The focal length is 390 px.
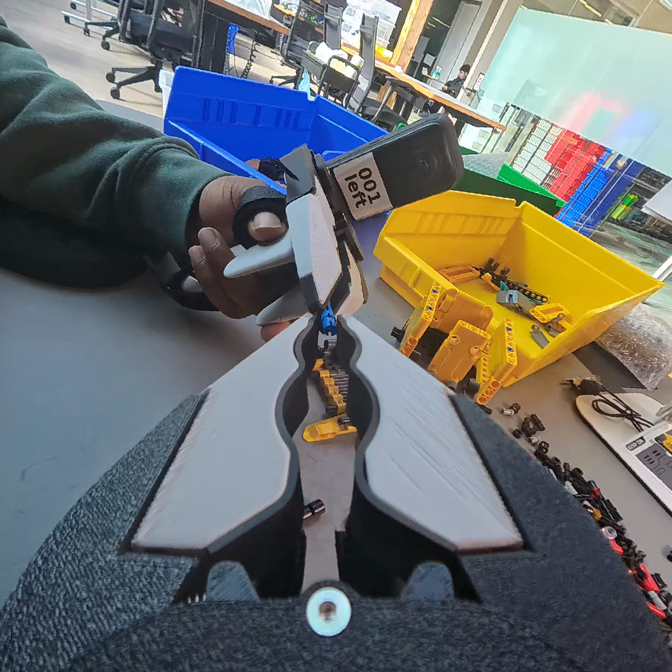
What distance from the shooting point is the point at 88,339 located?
24.6 cm

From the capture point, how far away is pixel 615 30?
13.914 feet

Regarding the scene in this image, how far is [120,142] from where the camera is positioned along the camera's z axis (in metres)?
0.287

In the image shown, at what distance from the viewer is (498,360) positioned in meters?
0.280

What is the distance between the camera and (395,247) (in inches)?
16.39

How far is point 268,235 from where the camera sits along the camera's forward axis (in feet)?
0.667

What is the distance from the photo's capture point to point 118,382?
230 millimetres

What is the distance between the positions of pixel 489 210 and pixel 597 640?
554mm

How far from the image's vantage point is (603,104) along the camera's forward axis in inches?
168.52

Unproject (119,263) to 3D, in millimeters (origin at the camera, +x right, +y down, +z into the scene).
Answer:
(-161, -53, 296)

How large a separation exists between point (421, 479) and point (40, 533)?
172mm

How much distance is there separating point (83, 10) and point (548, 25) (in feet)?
16.652

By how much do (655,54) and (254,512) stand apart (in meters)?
5.575

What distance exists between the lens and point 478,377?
1.000 ft

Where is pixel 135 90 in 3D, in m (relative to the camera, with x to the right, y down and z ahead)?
(-1.442, -1.754, 2.933)

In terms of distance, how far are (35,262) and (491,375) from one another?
320 millimetres

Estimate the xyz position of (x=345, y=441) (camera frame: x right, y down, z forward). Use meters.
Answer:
(0.006, 0.070, 0.256)

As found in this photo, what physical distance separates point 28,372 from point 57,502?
0.083 metres
